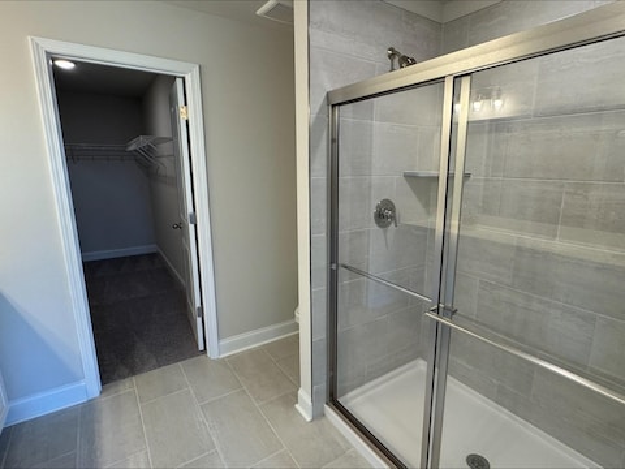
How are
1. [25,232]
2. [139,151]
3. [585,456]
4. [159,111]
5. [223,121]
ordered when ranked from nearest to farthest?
1. [585,456]
2. [25,232]
3. [223,121]
4. [159,111]
5. [139,151]

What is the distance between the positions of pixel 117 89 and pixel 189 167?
10.3 feet

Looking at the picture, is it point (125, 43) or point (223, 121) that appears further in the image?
point (223, 121)

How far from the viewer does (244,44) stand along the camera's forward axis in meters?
2.24

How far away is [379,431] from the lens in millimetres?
1768

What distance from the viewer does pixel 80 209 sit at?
16.4 feet

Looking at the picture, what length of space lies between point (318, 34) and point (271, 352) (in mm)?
2184

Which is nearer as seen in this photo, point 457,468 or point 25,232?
point 457,468

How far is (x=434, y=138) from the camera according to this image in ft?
5.74

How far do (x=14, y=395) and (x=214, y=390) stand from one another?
41.9 inches

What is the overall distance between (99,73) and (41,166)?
2.45m

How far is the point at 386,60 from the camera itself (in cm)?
175

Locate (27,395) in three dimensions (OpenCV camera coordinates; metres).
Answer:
(-1.62, 0.92, 2.01)

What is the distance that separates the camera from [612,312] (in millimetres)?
1406

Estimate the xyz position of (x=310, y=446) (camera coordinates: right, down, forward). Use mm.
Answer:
(-2, 1122, 1758)

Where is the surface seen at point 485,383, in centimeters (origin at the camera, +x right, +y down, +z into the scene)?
(109, 93, 200)

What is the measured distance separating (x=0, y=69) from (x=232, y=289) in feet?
5.66

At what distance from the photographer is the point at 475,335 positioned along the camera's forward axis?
1.24 metres

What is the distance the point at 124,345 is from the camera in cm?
275

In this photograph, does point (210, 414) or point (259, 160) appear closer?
point (210, 414)

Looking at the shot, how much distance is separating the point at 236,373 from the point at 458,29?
2.66 metres

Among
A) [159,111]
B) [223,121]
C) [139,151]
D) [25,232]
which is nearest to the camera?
[25,232]

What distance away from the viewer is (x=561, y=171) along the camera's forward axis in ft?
5.01
